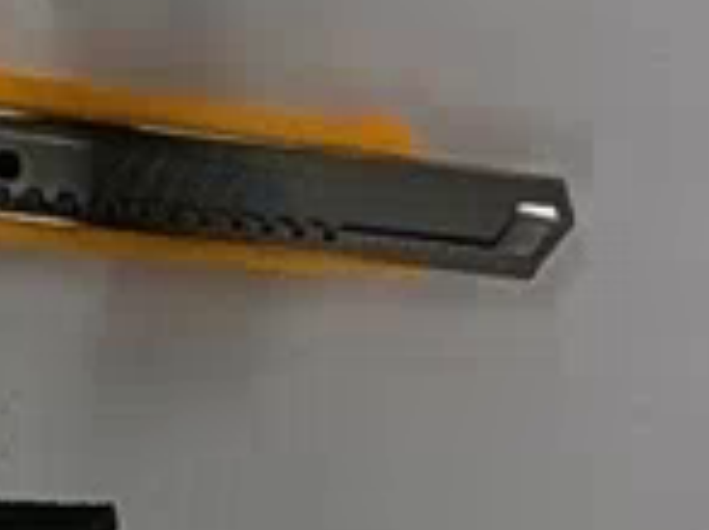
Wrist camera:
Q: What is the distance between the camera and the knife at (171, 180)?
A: Approx. 188 millimeters
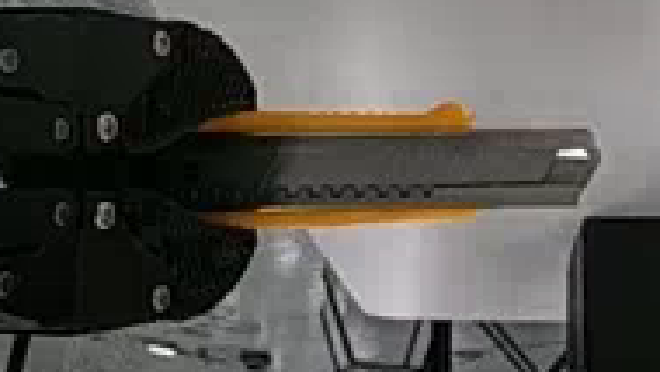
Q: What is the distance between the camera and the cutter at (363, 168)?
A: Approx. 194 millimeters
